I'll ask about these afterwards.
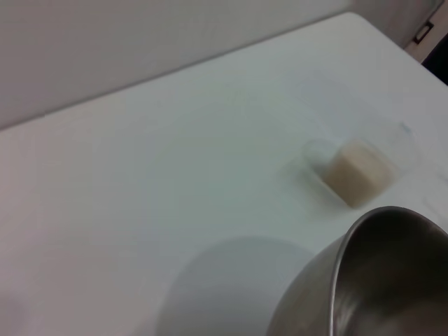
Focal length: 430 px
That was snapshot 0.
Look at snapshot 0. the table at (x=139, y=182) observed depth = 377 millimeters
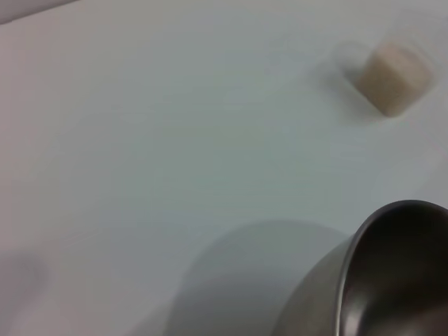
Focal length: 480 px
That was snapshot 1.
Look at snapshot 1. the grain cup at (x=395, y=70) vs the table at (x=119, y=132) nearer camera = The table
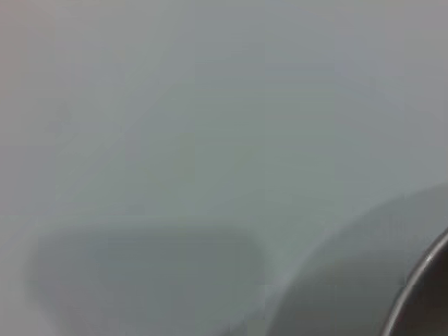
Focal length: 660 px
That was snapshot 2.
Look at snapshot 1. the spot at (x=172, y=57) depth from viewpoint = 422 millimeters
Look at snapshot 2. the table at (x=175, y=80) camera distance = 352 millimeters
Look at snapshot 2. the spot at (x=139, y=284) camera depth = 306 millimeters
